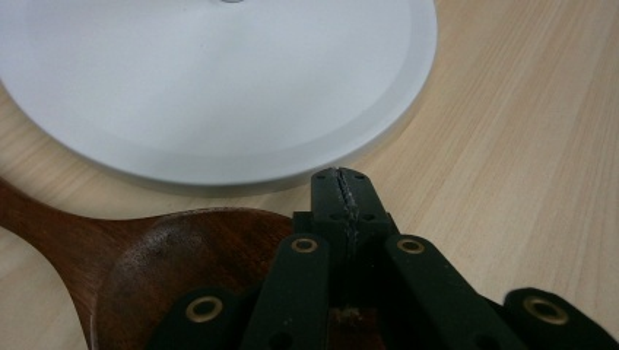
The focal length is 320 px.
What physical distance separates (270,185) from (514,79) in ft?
0.47

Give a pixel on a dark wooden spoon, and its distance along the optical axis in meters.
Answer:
(168, 255), 0.090 meters

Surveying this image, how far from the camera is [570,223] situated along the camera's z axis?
13.9 cm

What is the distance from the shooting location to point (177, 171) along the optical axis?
117 millimetres

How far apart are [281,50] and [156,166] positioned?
0.249ft

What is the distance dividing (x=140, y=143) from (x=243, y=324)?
0.298 ft

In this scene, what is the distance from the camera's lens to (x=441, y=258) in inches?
2.65

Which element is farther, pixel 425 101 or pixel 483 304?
pixel 425 101

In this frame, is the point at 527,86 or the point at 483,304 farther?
the point at 527,86

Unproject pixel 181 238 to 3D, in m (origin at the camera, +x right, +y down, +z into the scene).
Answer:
(-0.037, 0.018, 0.091)

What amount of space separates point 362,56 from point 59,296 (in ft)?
0.50

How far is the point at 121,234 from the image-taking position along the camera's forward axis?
0.296 feet

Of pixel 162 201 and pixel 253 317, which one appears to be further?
pixel 162 201

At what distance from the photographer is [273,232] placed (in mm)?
95

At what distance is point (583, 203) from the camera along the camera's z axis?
143mm

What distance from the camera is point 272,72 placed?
141mm

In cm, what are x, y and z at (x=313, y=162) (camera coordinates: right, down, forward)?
(0.1, -0.5, 12.4)

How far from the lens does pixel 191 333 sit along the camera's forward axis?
0.165ft
